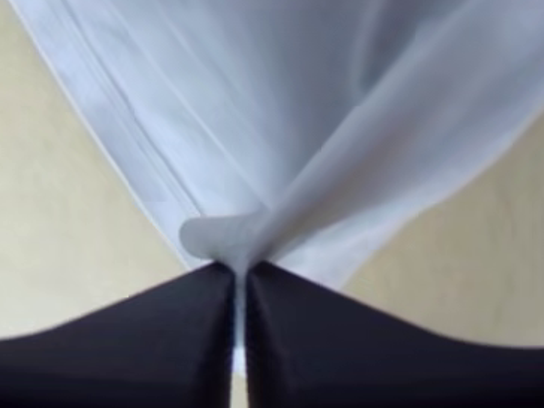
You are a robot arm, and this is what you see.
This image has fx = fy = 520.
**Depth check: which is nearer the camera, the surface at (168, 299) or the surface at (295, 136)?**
The surface at (168, 299).

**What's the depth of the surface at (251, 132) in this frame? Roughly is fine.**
Around 19 cm.

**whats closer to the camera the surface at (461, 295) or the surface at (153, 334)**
The surface at (153, 334).

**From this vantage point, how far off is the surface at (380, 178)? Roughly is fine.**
Around 21 cm.

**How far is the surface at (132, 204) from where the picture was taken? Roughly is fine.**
Around 19 cm.

